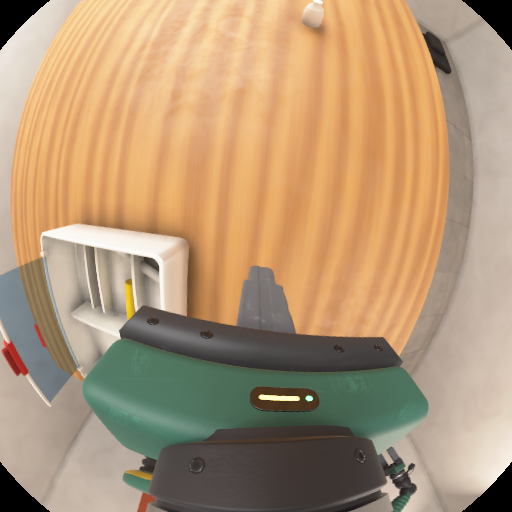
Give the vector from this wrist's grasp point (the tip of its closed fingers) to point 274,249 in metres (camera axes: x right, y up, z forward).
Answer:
(0.024, 0.030, 0.105)

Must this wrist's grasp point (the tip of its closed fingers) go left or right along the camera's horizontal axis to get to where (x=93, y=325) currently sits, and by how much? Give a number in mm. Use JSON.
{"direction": "left", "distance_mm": 299}

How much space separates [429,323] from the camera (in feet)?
4.12

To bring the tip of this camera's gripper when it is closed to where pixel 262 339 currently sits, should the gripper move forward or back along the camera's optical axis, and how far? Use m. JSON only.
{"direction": "back", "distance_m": 0.117}

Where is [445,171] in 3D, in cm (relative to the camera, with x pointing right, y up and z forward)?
(38.8, 17.3, 24.5)

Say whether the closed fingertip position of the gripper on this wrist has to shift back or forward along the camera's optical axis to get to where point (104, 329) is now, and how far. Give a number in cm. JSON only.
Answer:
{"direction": "forward", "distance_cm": 7.5}

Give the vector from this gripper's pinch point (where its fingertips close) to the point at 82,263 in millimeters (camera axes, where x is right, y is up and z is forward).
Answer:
(-347, 6, 102)

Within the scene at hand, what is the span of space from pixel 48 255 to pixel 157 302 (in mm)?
226

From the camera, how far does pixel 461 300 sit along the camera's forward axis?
1054 mm

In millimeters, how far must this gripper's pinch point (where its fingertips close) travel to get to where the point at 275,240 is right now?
113

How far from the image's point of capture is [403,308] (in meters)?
0.33

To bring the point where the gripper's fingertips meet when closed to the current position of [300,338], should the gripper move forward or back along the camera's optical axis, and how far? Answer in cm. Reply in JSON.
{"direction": "back", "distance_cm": 11.4}

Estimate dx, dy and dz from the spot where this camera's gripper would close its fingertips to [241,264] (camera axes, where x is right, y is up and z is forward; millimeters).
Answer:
(-25, 8, 112)

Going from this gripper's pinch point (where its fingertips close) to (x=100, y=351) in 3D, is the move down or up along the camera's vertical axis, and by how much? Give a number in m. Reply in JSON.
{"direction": "down", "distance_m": 0.220}

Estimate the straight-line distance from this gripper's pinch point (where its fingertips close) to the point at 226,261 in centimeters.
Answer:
12.1

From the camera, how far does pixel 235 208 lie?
0.27m

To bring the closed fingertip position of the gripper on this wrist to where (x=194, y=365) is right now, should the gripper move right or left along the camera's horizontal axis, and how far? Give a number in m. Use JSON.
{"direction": "left", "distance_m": 0.021}

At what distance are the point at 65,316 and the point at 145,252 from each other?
0.29 metres

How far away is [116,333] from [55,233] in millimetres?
194

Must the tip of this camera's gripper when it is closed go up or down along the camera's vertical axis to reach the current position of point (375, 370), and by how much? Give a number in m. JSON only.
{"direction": "down", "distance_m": 0.021}
